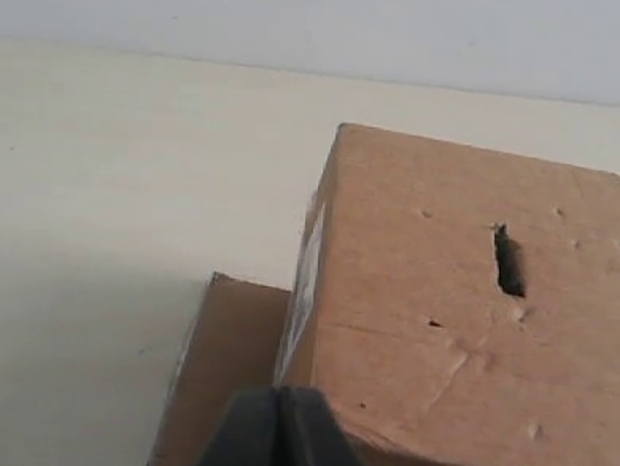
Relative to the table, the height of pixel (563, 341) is 108 millimeters.
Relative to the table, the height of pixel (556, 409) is 108 millimeters.
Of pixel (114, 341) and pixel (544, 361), pixel (114, 341) is lower.
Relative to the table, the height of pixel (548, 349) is 108 millimeters.
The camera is 270 millimeters above the table.
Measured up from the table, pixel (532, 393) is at 108 millimeters.
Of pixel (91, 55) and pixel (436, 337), pixel (91, 55) is lower.
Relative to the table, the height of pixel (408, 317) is 108 millimeters.
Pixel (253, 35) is 28 millimeters above the table.
